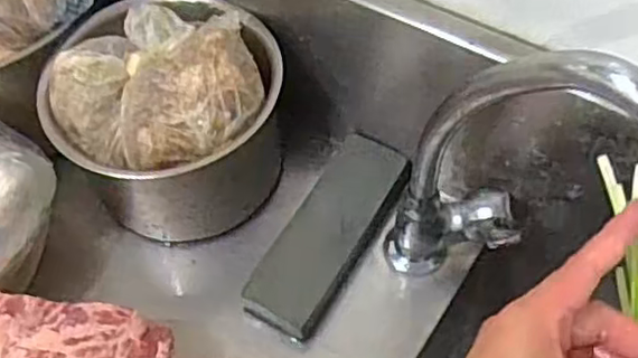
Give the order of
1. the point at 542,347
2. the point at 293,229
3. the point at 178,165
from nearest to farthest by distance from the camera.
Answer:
1. the point at 542,347
2. the point at 178,165
3. the point at 293,229

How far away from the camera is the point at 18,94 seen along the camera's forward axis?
1.660ft

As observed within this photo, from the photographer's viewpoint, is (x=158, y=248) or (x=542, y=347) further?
(x=158, y=248)

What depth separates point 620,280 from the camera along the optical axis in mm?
374

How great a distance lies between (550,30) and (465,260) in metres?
0.172

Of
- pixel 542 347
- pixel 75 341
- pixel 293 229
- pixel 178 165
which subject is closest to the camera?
pixel 542 347

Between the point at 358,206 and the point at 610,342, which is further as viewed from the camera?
the point at 358,206

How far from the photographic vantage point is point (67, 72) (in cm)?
46.0

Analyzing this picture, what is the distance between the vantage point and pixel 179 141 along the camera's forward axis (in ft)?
1.479

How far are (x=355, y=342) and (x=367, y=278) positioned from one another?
0.050m

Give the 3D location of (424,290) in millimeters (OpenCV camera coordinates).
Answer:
(73, 76, 500)

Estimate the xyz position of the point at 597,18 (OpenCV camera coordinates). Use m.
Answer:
(0.150, -0.087, 0.394)

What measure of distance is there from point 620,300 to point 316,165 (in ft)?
0.836

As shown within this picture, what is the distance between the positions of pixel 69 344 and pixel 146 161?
0.114 m

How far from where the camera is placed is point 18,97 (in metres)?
0.505

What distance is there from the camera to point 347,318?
1.648 ft

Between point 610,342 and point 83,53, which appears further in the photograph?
point 83,53

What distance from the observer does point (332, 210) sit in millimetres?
512

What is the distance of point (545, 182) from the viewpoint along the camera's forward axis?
0.461m

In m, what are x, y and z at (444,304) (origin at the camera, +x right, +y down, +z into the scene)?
(0.085, 0.085, 0.493)

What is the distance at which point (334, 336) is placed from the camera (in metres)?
0.495

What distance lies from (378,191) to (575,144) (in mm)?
142

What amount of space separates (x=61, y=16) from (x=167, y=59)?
0.279ft
